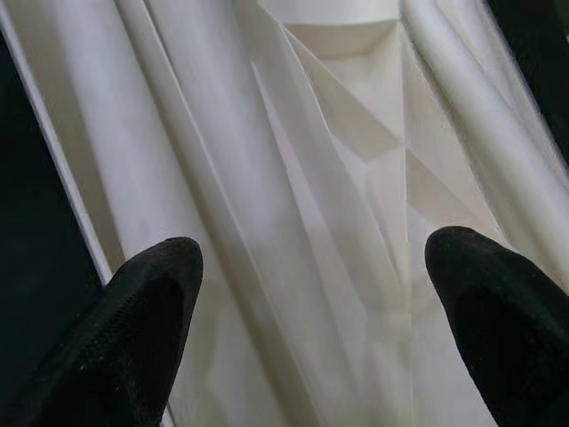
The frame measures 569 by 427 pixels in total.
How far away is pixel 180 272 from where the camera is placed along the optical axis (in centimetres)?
8.4

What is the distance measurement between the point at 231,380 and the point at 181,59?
0.338 ft

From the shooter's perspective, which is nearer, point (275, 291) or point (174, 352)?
point (174, 352)

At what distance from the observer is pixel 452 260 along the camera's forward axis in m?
0.086

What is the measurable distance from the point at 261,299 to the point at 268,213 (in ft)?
0.092

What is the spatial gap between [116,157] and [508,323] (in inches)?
4.42

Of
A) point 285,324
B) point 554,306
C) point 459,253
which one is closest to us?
point 554,306

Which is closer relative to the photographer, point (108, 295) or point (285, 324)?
point (108, 295)

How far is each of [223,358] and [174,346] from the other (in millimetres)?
33

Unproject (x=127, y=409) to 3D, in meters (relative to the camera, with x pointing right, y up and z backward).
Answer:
(-0.028, -0.036, -0.064)

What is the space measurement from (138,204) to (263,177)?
40 mm

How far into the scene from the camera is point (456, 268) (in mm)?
84

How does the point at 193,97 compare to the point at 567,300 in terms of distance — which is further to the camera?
the point at 193,97

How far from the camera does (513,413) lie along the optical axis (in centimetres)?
6.7

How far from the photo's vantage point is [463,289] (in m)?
0.080

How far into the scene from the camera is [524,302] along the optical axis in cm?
6.3

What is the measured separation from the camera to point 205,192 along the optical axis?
0.381 feet

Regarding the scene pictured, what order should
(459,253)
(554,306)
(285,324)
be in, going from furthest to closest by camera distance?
1. (285,324)
2. (459,253)
3. (554,306)

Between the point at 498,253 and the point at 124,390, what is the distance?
0.256ft

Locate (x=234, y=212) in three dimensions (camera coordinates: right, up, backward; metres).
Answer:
(-0.016, -0.001, -0.116)

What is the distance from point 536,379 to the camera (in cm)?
6.0

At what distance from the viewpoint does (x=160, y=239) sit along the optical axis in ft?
0.365

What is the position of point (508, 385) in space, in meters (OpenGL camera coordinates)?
(0.042, -0.033, -0.067)
